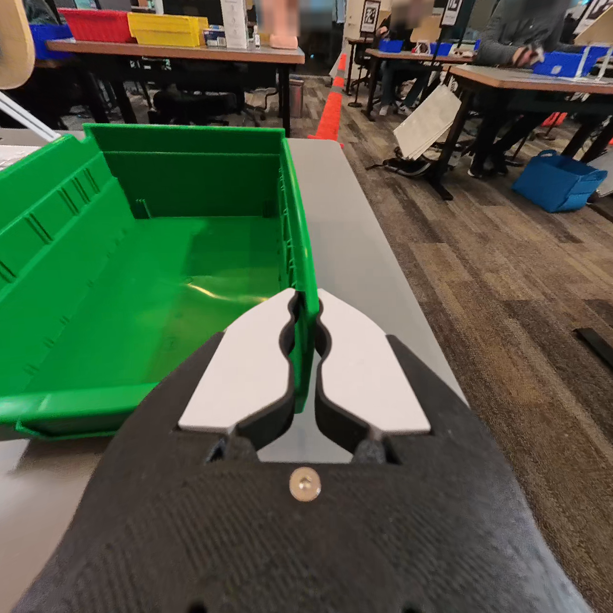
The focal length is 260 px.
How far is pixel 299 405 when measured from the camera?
15.0 centimetres

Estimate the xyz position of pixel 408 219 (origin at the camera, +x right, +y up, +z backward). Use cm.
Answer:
(71.1, 60.2, -178.8)

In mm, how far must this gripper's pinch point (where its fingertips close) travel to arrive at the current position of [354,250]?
191

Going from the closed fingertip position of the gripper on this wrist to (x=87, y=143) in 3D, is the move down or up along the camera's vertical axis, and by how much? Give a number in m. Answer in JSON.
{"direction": "up", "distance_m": 0.158}

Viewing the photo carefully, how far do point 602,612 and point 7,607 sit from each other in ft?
3.653

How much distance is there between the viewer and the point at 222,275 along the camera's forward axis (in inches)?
10.73

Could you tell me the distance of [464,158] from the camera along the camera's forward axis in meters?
2.680

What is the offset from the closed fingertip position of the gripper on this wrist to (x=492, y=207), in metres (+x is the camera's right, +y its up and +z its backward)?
(1.418, 0.752, -1.818)

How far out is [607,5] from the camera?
1897 mm

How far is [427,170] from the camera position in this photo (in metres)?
2.185

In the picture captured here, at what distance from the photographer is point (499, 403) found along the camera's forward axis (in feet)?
3.035

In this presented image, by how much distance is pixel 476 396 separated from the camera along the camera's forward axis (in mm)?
938

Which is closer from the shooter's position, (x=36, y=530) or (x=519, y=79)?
(x=36, y=530)

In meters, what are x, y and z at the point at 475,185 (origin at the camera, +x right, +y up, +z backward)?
(1.466, 1.046, -2.231)

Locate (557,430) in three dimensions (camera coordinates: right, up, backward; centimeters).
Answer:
(84.9, -41.8, -86.9)

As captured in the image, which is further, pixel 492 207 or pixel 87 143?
pixel 492 207

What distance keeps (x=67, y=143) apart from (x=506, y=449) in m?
1.204

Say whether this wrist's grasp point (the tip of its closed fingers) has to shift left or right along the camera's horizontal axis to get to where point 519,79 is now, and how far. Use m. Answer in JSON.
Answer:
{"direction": "right", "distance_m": 1.205}

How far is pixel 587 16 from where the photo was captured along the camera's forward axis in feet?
6.424

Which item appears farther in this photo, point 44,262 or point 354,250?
point 354,250

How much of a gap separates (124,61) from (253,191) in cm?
173.4

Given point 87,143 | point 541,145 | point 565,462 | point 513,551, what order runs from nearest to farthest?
point 513,551 < point 87,143 < point 565,462 < point 541,145

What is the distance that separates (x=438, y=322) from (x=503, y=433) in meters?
0.475

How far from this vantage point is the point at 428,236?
1.656m

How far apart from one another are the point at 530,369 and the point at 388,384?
4.286ft

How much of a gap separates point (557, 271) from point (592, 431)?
979mm

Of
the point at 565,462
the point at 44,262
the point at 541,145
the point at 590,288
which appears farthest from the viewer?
the point at 541,145
